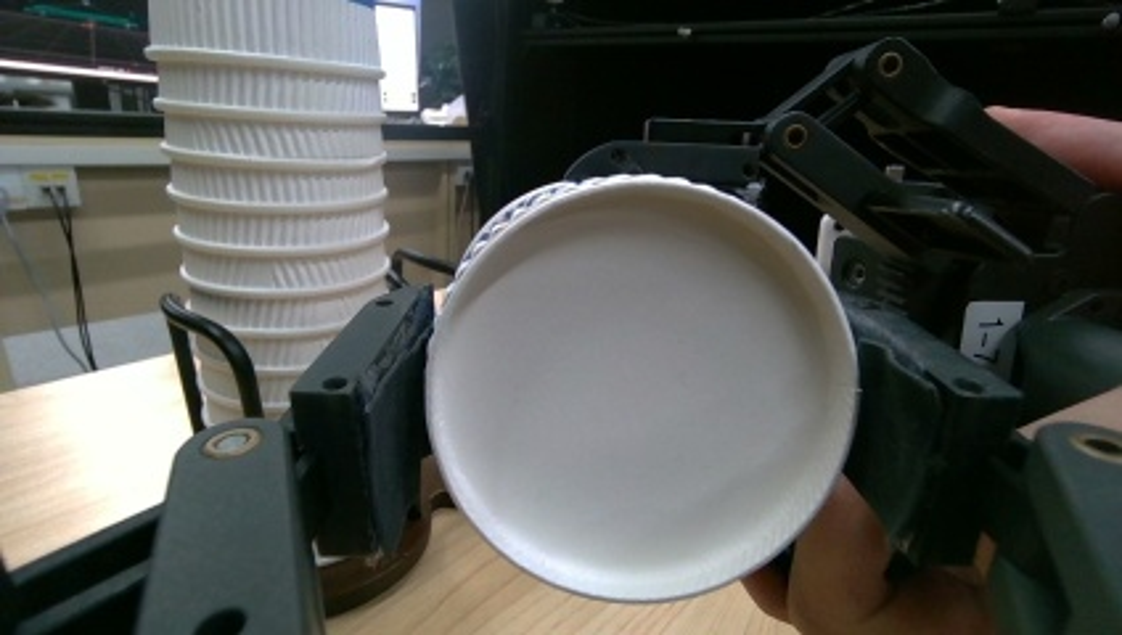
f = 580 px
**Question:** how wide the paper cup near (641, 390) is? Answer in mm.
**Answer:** 62 millimetres wide.

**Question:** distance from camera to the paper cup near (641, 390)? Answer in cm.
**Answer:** Looks like 8.6 centimetres.

